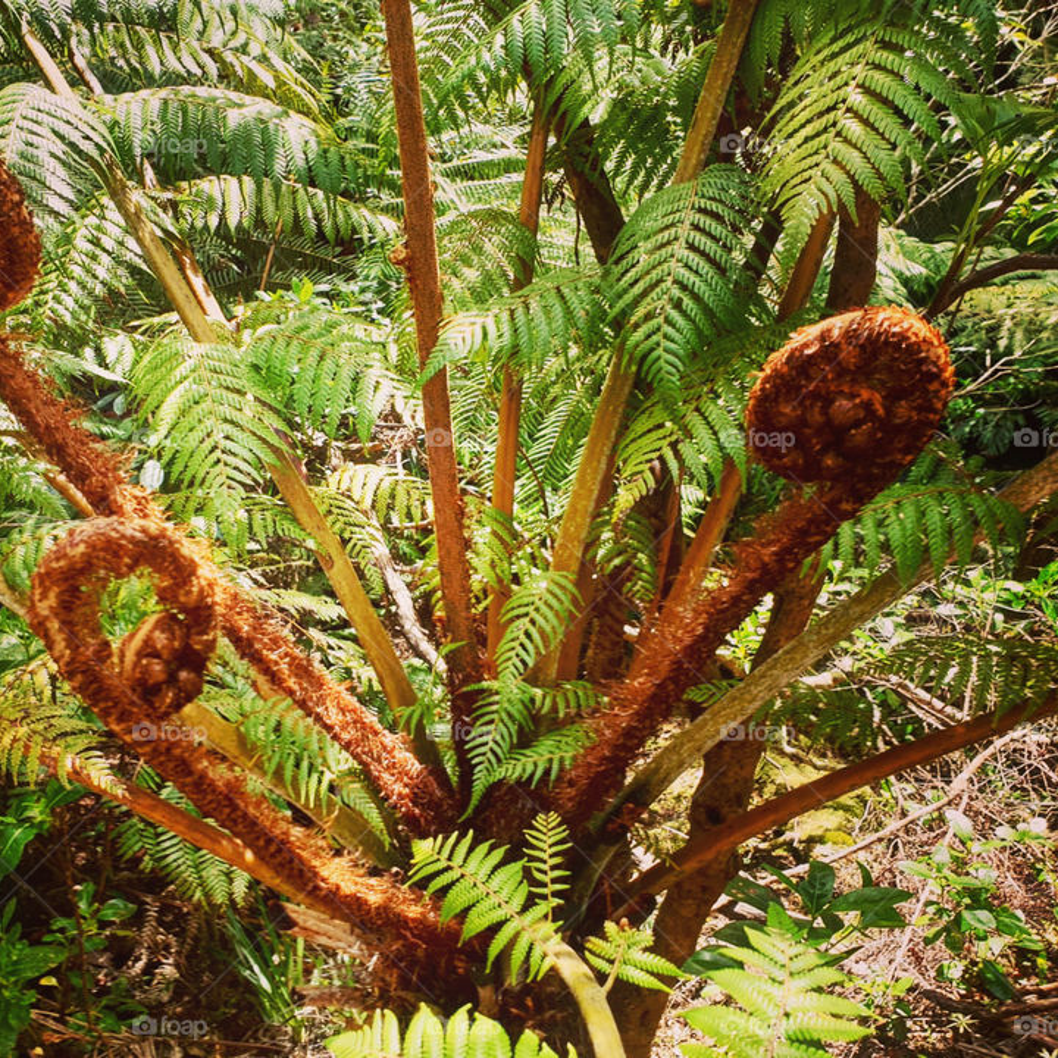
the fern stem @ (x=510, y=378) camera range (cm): 115.0
